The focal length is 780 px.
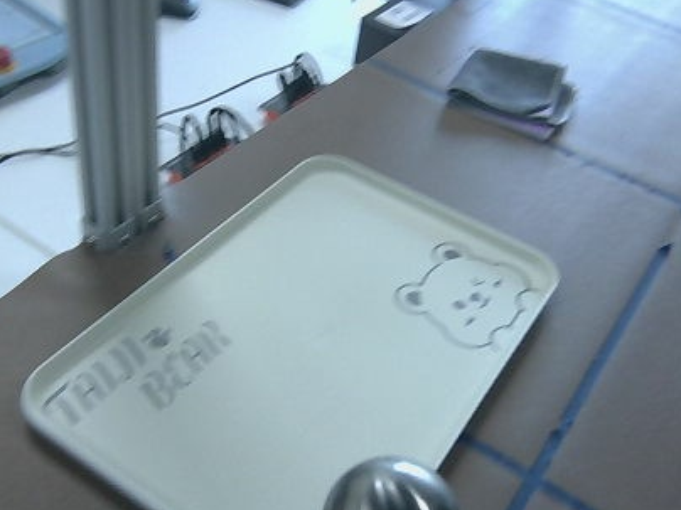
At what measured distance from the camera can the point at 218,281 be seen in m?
0.568

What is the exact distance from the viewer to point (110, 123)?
0.524 meters

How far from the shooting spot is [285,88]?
3.101 feet

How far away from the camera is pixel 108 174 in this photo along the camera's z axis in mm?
548

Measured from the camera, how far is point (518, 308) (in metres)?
0.580

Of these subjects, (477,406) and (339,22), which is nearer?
(477,406)

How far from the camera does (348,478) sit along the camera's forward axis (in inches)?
5.58

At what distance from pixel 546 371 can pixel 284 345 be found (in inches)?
7.23

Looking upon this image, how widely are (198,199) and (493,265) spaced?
0.780 feet

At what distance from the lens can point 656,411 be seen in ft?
1.741

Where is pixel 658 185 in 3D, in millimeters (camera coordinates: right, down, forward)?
(282, -61, 699)

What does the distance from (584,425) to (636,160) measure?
0.307 meters

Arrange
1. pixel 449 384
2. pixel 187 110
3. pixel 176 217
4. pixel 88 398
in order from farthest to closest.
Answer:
1. pixel 187 110
2. pixel 176 217
3. pixel 449 384
4. pixel 88 398

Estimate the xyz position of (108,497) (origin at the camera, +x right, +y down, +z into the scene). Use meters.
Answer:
(-0.133, 0.140, 0.447)

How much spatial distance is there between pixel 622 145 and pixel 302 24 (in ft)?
1.678

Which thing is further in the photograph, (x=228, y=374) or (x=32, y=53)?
(x=32, y=53)

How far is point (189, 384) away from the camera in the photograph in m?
0.505

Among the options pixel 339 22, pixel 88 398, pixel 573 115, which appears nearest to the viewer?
pixel 88 398

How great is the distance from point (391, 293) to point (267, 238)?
0.106 meters

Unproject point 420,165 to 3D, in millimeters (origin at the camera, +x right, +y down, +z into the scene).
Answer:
(70, -78, 685)

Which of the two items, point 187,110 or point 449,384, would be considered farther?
point 187,110

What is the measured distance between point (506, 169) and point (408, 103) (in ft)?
0.388

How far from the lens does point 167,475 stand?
0.460 metres
